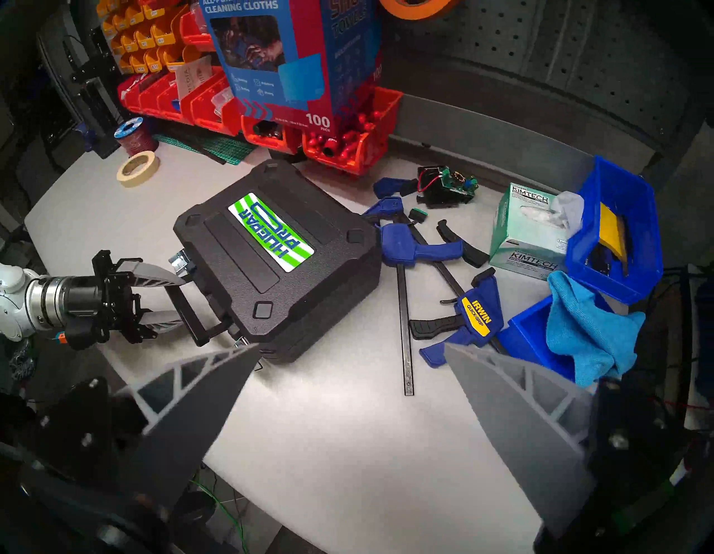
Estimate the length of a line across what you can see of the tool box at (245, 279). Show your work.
Physical span ≈ 25.9 cm
Opposite edges: (189, 331), (334, 200)
Span in pixels = sqrt((334 - 189)^2 + (331 - 200)^2) = 195 px
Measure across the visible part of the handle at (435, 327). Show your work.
Physical span ≈ 7.5 cm
Opposite edges: (410, 330), (464, 324)
Span in pixels = sqrt((464 - 410)^2 + (330 - 324)^2) = 54 px
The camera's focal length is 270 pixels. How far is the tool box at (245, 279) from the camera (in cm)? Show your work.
Depth = focal length * physical span / span in pixels = 270 * 25.9 / 195 = 35.9 cm
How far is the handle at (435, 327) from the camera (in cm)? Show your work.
Depth = focal length * physical span / span in pixels = 270 * 7.5 / 54 = 37.5 cm
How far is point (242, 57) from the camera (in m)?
0.317
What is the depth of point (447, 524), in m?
0.267
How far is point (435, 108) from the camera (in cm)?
41.7
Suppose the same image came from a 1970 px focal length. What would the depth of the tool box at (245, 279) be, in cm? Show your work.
Depth = focal length * physical span / span in pixels = 1970 * 25.9 / 195 = 261.7 cm
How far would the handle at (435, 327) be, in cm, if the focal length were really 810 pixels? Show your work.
Depth = focal length * physical span / span in pixels = 810 * 7.5 / 54 = 112.5 cm
